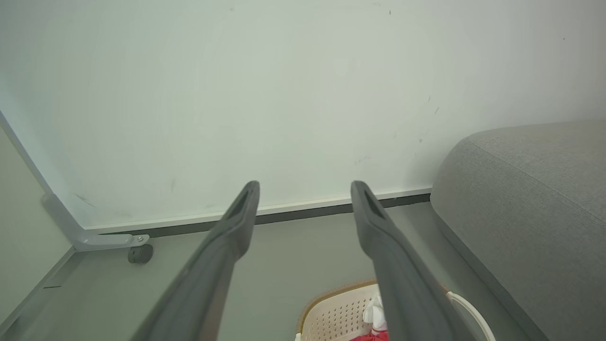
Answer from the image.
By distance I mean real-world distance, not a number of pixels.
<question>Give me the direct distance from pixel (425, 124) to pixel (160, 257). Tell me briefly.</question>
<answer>It comes to 89 cm.</answer>
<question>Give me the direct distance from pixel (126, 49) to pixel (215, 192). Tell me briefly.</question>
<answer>It comes to 40 cm.</answer>
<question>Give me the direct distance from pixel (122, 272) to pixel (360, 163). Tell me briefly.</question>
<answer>It comes to 77 cm.</answer>
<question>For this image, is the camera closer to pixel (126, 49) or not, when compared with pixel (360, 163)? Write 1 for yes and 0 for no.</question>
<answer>1</answer>
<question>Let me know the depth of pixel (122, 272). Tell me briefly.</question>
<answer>The depth is 63 cm.</answer>
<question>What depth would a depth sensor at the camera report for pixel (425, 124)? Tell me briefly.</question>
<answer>Pixel (425, 124) sits about 68 cm away.</answer>
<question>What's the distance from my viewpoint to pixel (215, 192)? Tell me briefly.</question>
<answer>It's about 69 cm away.</answer>
